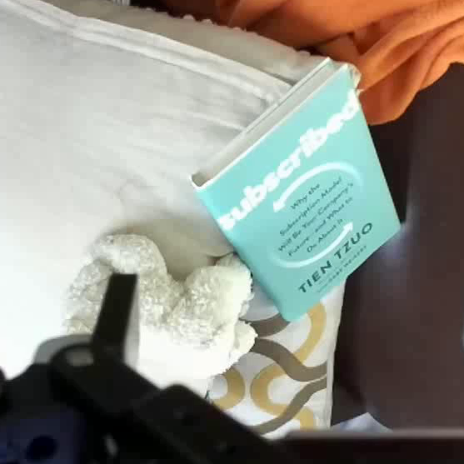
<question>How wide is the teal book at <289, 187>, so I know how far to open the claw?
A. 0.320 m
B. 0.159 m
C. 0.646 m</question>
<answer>B</answer>
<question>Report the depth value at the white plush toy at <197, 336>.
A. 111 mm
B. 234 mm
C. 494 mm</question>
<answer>C</answer>
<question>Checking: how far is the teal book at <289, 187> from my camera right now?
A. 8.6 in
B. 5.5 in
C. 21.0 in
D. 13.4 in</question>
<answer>C</answer>
